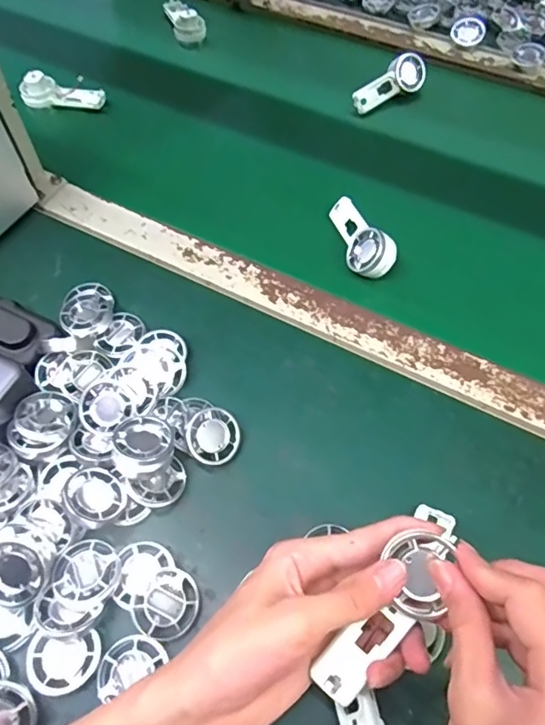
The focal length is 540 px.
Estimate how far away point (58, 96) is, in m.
0.60
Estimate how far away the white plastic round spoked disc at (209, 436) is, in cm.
37.4
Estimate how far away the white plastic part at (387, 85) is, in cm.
62.1
